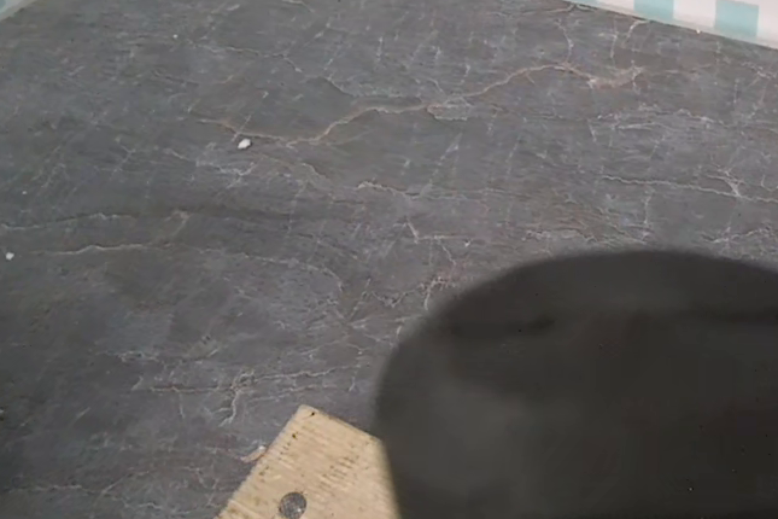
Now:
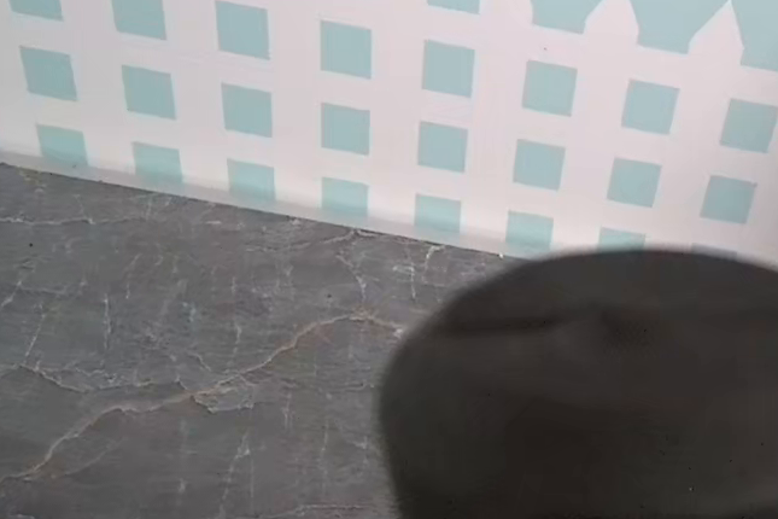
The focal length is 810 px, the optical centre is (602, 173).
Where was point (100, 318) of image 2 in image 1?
[375, 51]
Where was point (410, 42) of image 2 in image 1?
out of view
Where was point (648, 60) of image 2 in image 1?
out of view
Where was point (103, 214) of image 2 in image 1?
out of view
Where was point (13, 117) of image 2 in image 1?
out of view
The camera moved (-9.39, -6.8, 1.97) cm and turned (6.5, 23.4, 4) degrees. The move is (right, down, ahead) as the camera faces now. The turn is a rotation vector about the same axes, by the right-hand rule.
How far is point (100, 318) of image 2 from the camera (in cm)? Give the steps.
In image 1: (375, 51)
Lens distortion: small, but non-square pixels can throw off triangulation
Estimated depth: about 40.0 cm
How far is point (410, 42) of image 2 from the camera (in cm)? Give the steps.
In image 1: out of view, so can't triangulate
Estimated depth: about 46.8 cm
